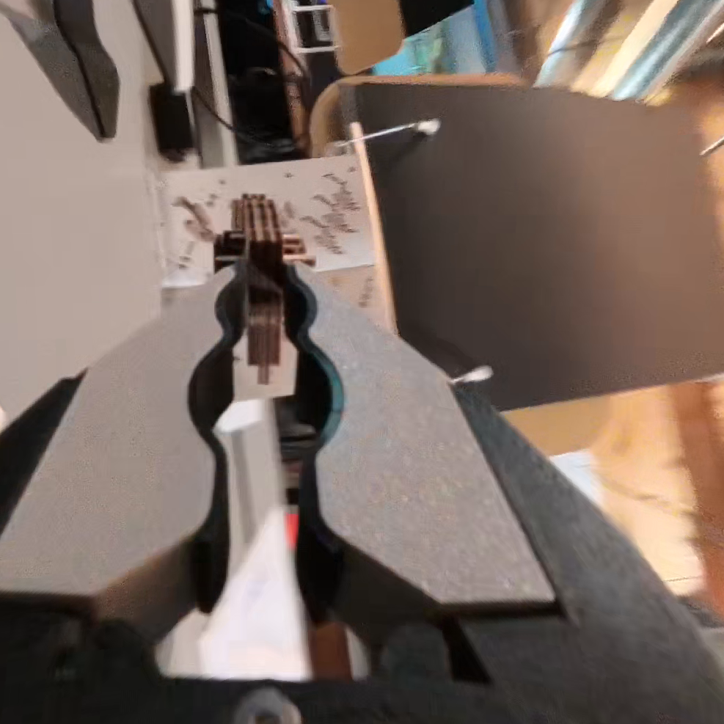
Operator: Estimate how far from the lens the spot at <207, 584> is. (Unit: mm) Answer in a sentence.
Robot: The camera is 73 mm from the spot at <207, 584>.
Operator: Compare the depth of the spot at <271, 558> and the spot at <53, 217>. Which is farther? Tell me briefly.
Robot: Farther: the spot at <271, 558>
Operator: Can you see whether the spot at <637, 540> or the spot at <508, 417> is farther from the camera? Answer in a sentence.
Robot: The spot at <637, 540> is farther.
